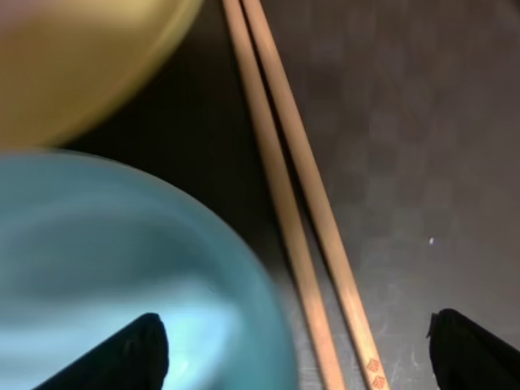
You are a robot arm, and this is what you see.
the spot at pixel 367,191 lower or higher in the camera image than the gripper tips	higher
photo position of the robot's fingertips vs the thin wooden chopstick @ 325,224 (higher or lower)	lower
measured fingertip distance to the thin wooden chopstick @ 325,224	0.057m
